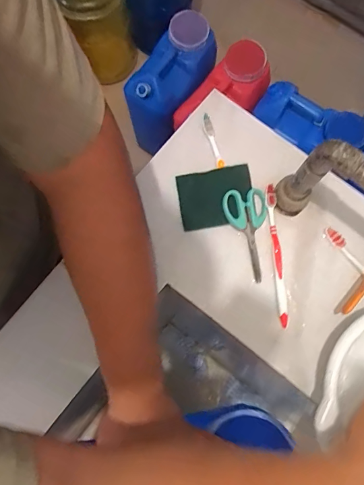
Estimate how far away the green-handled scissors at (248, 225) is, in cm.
49.7
